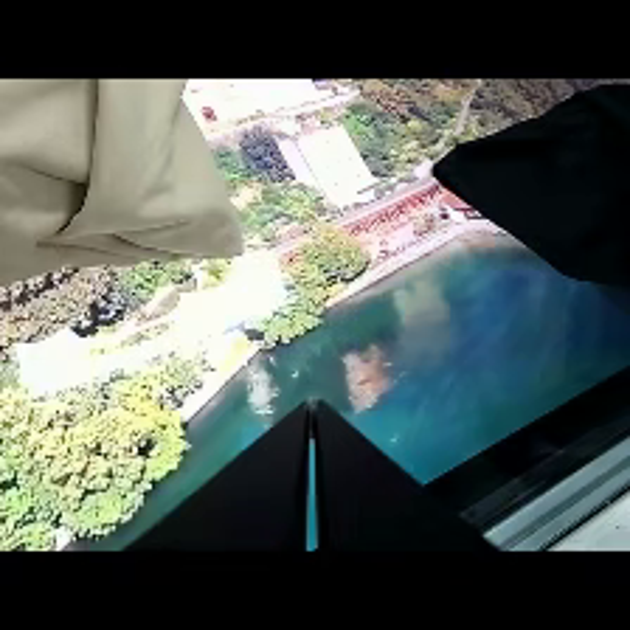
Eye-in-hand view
- nearest to cam (the spot at (181,330)|the spot at (518,232)): spot at (181,330)
- the spot at (142,223) depth estimate (meters): 0.502
- estimated 3D distance, the spot at (589,192) to the spot at (246,105) (meters): 0.390
- direct distance the spot at (181,330)–the spot at (142,223) (meters): 0.105
- dist the spot at (437,319) to the spot at (412,217) (meters): 0.113
